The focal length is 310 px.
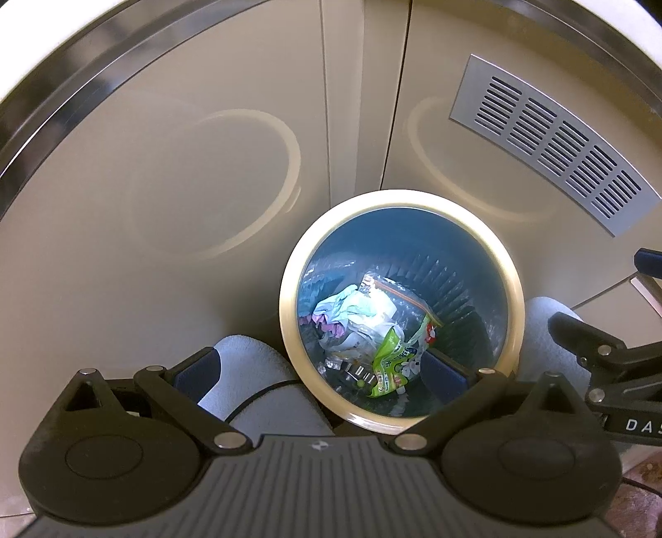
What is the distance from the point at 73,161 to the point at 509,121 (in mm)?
362

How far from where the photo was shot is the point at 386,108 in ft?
1.224

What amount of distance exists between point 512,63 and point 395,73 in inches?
6.17

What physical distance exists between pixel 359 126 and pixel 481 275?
0.291 m

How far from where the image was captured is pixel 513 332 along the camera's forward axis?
29.2cm

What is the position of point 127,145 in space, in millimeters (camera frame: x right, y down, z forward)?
(-118, -79, 148)

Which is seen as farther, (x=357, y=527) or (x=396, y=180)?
(x=396, y=180)

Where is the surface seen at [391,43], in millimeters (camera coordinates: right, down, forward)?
(81, -269, 275)

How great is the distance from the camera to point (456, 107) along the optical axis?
0.936 ft

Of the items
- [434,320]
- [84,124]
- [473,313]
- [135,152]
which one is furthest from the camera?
[434,320]

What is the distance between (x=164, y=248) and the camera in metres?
0.237

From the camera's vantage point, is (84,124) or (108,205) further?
(108,205)

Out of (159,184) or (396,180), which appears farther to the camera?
(396,180)

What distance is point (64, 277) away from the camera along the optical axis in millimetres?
154

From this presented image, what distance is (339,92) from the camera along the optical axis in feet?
1.131

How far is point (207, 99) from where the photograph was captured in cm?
18.3

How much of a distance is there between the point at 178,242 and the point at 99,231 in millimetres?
87

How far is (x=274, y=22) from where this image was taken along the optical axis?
0.181m

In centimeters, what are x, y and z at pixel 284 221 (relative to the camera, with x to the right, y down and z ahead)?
(-5.0, -7.5, 41.2)

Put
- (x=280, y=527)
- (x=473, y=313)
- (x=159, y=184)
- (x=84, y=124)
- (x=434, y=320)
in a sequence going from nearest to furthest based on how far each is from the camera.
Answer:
1. (x=280, y=527)
2. (x=84, y=124)
3. (x=159, y=184)
4. (x=473, y=313)
5. (x=434, y=320)

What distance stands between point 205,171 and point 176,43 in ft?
0.387

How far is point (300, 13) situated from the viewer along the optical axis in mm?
195

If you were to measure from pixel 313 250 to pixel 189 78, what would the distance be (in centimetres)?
24.5
